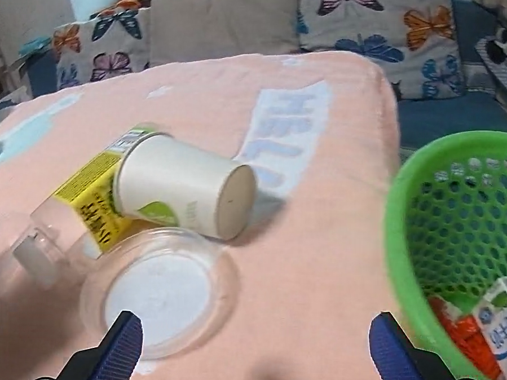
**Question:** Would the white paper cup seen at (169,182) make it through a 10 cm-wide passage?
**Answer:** Yep.

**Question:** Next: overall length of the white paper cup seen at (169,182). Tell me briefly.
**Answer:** Roughly 9.8 cm.

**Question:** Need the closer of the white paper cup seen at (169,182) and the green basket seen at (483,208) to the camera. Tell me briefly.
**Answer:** The white paper cup is nearer.

